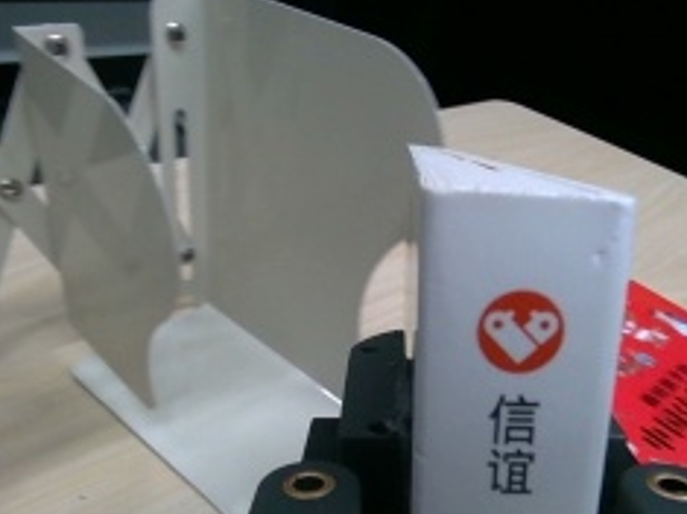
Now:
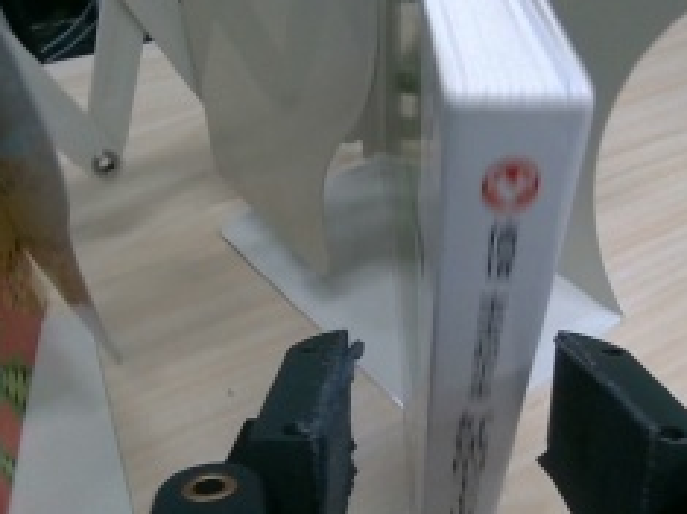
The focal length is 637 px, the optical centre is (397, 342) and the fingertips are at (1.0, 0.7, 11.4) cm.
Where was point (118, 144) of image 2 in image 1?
out of view
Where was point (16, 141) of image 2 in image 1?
out of view
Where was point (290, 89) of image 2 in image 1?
[133, 261]
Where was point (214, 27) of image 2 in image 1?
[73, 221]
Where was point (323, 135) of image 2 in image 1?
[156, 296]
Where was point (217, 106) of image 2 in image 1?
[73, 276]
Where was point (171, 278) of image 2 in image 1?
[26, 408]
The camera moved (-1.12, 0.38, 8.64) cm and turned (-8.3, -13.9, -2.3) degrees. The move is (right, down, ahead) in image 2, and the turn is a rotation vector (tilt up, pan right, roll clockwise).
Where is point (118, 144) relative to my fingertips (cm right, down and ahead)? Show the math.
Same point in image 1: out of view, so can't triangulate
Depth ≈ 21.2 cm
Right of the camera = (x - centre x) · depth / focal length = (118 - 397) · 21.2 / 637 = -9.3 cm
Down from the camera = (y - centre y) · depth / focal length = (144 - 342) · 21.2 / 637 = -6.6 cm
From the fingertips = (right, down, depth) - fingertips = (-9.3, -6.6, 21.2) - (1.0, 0.7, 11.4) = (-10.3, -7.3, 9.8) cm
Between the fingers? no
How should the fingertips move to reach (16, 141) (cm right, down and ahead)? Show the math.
Same point in image 1: out of view, so can't triangulate
Depth ≈ 14.5 cm
Right of the camera = (x - centre x) · depth / focal length = (16 - 397) · 14.5 / 637 = -8.7 cm
Down from the camera = (y - centre y) · depth / focal length = (141 - 342) · 14.5 / 637 = -4.6 cm
From the fingertips = (right, down, depth) - fingertips = (-8.7, -4.6, 14.5) - (1.0, 0.7, 11.4) = (-9.7, -5.3, 3.1) cm
Between the fingers? no
